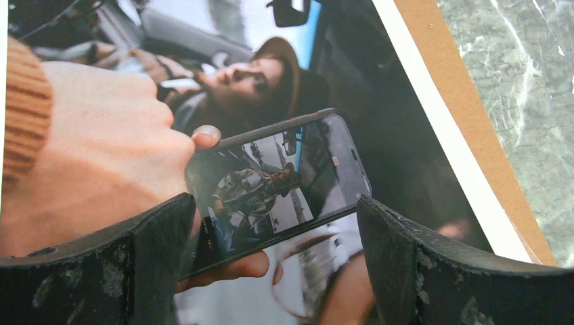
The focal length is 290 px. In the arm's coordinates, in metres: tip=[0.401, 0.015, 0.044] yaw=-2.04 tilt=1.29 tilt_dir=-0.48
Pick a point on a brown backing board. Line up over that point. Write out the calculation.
Brown backing board: at (468, 101)
Spot straight below the gripper: (273, 210)
Error right in the picture ≈ 0.139 m
Error up in the picture ≈ 0.084 m
Picture right, in the arm's axes = (cos(yaw), sin(yaw)) = (cos(-2.04), sin(-2.04)) = (-0.452, -0.892)
Picture up, in the arm's axes = (-sin(yaw), cos(yaw)) = (0.892, -0.452)
Move = error right × picture right + error up × picture up = 0.139 × (-0.452, -0.892) + 0.084 × (0.892, -0.452) = (0.012, -0.162) m
Target = tip + move = (0.401, 0.015) + (0.012, -0.162) = (0.413, -0.147) m
Distance to move = √(0.012² + (-0.162)²) = 0.162 m
Lined up to begin with (within 0.02 m)? 0.162 ≥ 0.02, so no
